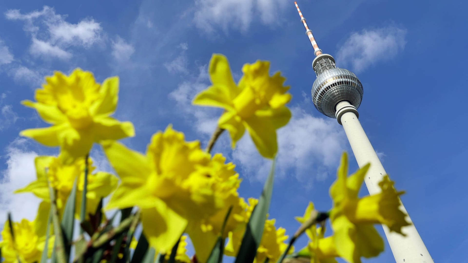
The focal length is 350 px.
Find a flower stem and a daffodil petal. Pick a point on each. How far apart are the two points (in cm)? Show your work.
Flower stem: at (84, 195), depth ≈ 27.4 cm
Daffodil petal: at (340, 181), depth ≈ 25.7 cm
Gap across the image ≈ 19.5 cm
Depth gap = 27.4 − 25.7 = 1.7 cm
Total distance = √(gap across the image² + depth gap²) = √(19.5² + 1.7²) = 19.6 cm
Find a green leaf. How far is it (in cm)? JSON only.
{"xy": [69, 221], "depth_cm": 25.6}
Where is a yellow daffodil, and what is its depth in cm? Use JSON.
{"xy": [170, 185], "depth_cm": 24.3}
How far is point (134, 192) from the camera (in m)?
0.240
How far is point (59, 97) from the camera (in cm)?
30.1
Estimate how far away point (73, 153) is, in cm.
26.6
